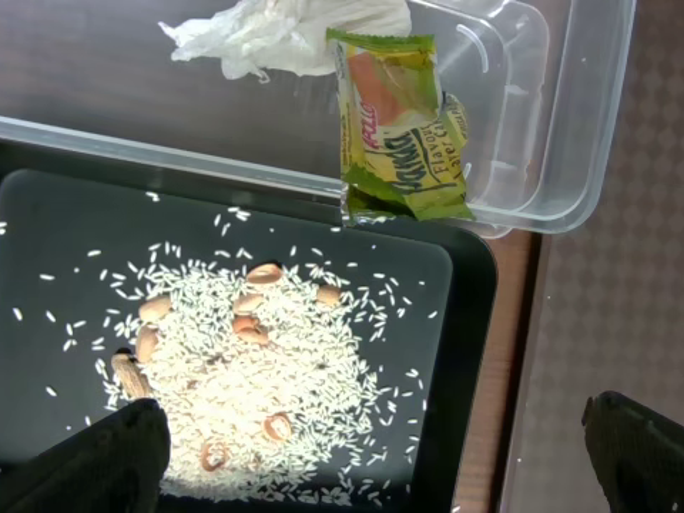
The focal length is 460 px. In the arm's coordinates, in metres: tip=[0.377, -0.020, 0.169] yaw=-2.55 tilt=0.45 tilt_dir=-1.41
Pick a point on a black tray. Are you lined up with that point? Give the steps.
Black tray: at (73, 204)
Spot straight below the gripper: (309, 301)
Error right in the picture ≈ -0.124 m
Error up in the picture ≈ 0.053 m
Picture right, in the arm's axes = (cos(yaw), sin(yaw)) = (cos(-2.55), sin(-2.55)) = (-0.830, -0.558)
Picture up, in the arm's axes = (-sin(yaw), cos(yaw)) = (0.558, -0.830)
Move = error right × picture right + error up × picture up = -0.124 × (-0.830, -0.558) + 0.053 × (0.558, -0.830) = (0.132, 0.025) m
New position = tip + move = (0.377, -0.020) + (0.132, 0.025) = (0.509, 0.005) m
Distance to move = √(0.132² + 0.025²) = 0.134 m
Lined up (within 0.02 m)? 0.134 ≥ 0.02, so no
